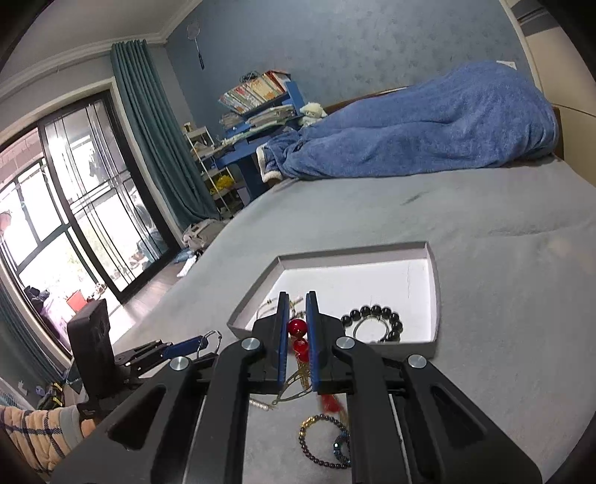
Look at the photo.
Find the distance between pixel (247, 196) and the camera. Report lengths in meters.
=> ~2.139 metres
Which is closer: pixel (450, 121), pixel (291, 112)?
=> pixel (450, 121)
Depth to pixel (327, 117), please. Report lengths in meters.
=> ~1.181 metres
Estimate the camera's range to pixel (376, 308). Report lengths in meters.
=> ~0.282 metres
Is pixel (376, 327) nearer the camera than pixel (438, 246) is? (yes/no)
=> yes
